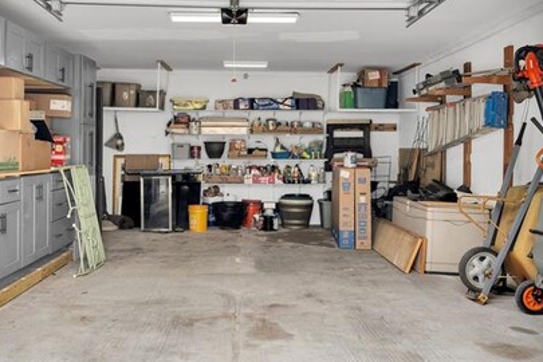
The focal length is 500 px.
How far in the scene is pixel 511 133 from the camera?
5428 mm

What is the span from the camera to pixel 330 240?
24.0 feet

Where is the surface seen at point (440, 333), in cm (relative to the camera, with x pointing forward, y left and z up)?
(361, -115, -105)

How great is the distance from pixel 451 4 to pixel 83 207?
4.19 metres

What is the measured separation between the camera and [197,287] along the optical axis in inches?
183

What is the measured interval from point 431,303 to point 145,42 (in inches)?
178

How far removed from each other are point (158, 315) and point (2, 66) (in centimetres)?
284

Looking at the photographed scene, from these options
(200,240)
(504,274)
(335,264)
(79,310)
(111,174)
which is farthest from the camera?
(111,174)

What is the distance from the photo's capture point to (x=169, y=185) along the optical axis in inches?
308

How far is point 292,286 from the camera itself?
4.76 m

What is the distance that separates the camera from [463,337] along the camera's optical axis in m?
3.54

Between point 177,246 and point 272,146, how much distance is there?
2861 mm

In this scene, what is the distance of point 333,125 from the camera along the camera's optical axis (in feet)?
29.1

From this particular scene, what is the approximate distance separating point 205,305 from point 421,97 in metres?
3.99

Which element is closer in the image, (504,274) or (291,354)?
(291,354)

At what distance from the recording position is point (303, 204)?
8306mm

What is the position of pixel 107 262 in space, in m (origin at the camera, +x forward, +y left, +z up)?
(5.64, 1.87, -0.93)

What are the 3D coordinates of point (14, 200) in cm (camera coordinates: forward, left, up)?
(462, 245, -19)

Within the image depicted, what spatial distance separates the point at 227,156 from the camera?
867 cm

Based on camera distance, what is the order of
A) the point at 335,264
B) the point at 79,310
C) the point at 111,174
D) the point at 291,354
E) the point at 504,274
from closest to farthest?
1. the point at 291,354
2. the point at 79,310
3. the point at 504,274
4. the point at 335,264
5. the point at 111,174

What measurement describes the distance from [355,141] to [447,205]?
3620mm

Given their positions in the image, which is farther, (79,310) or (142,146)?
(142,146)

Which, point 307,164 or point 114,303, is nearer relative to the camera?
point 114,303
